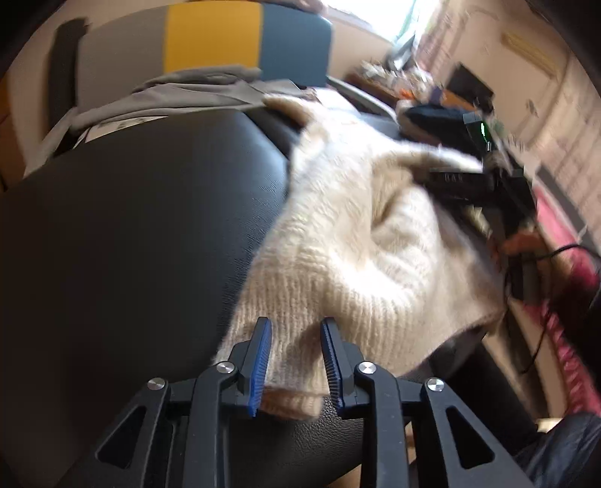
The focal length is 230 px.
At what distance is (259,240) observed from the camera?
19.2 cm

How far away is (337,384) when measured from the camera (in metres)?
0.070

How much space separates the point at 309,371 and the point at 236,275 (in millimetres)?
92

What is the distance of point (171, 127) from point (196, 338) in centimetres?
35.3

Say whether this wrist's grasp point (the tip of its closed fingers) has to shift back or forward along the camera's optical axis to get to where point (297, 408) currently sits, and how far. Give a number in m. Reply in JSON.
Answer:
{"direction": "back", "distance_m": 0.027}

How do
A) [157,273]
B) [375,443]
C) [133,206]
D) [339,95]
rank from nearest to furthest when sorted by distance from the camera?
[375,443] < [157,273] < [133,206] < [339,95]

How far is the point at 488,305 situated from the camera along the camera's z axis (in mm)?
166

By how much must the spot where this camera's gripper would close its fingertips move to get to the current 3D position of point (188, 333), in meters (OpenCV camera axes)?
(-0.071, 0.014, 0.005)

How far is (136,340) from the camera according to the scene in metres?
0.122

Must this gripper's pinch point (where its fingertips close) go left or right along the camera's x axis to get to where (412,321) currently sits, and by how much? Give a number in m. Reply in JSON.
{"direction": "right", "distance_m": 0.069}

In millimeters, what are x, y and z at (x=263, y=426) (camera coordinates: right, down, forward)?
(-19, 97, 108)

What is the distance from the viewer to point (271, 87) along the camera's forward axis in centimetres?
65.0

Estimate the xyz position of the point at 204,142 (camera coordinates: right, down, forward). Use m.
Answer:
(-0.130, -0.167, 0.278)

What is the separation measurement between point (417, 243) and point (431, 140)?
45.3 cm

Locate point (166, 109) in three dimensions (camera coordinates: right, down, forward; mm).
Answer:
(-374, -437, 483)

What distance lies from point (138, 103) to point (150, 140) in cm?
42.3

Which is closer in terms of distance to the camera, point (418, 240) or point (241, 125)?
point (418, 240)

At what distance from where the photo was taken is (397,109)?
0.452 m

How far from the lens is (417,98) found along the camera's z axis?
112.4cm

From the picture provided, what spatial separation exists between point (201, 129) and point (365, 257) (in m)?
0.324

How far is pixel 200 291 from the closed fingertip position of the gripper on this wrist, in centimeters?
7.4

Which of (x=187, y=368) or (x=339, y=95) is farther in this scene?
(x=339, y=95)

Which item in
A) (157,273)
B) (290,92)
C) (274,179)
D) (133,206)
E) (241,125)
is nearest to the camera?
(157,273)

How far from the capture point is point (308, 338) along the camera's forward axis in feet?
0.368

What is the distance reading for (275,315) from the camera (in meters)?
0.116

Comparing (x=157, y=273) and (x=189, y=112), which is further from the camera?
(x=189, y=112)

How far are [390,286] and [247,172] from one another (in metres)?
0.201
